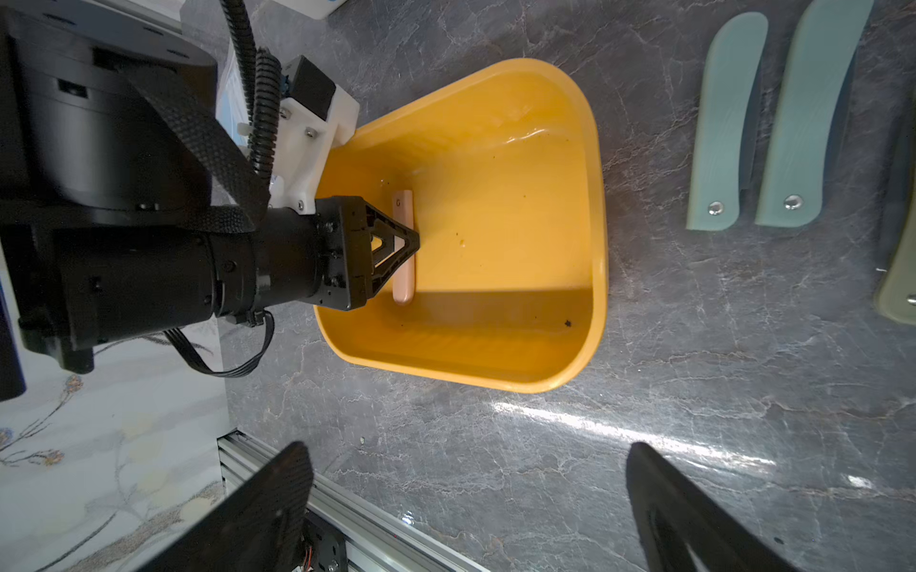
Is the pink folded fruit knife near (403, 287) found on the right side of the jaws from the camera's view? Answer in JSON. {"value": false}
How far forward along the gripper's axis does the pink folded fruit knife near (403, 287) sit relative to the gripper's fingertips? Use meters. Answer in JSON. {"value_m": 0.200}
